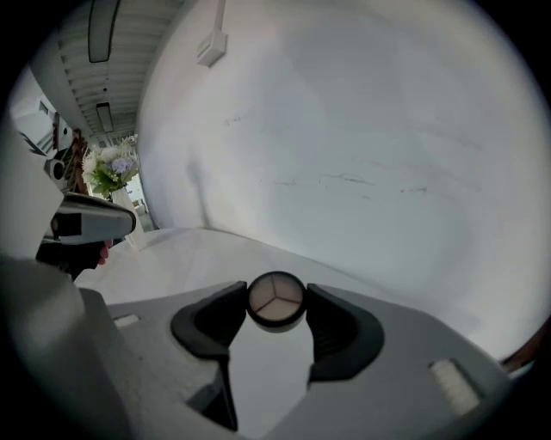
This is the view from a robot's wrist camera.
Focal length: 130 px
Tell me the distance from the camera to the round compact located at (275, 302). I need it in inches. Around 3.6 in
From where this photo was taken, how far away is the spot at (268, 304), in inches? Around 3.5 in
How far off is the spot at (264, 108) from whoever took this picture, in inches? Around 8.1 in
